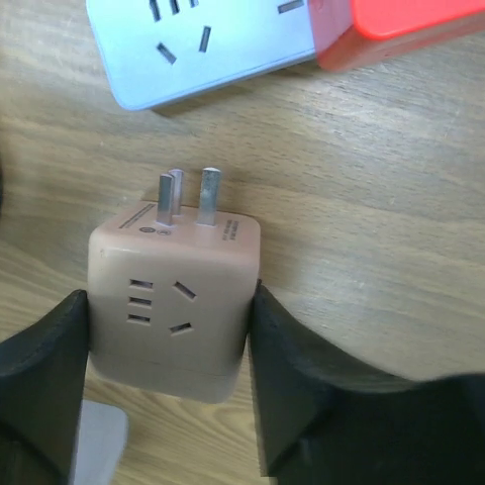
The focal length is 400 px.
(1) A list sorted from nearest to farthest from the camera puts the white power strip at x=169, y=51 before the red cube socket. Is that order correct or wrong?
a: wrong
b: correct
Solution: a
(2) After a horizontal flip of the picture, would the white adapter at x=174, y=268 sit further to the right or left than the red cube socket?
a: left
b: right
Solution: b
(3) On which side should I place a label so it stays clear of the red cube socket, right or left?
a: left
b: right
Solution: a
(4) If you rotated this photo by 180 degrees, would the white power strip be the higher of the two, compared with the white adapter?
a: yes
b: no
Solution: b
(5) If the photo were rotated a quarter turn counterclockwise, would the white power strip end up nearer the bottom or top?
a: bottom
b: top
Solution: a
(6) If a flash went off at the camera, which object would its light reach last, the white adapter or the red cube socket?
a: the red cube socket
b: the white adapter
Solution: b
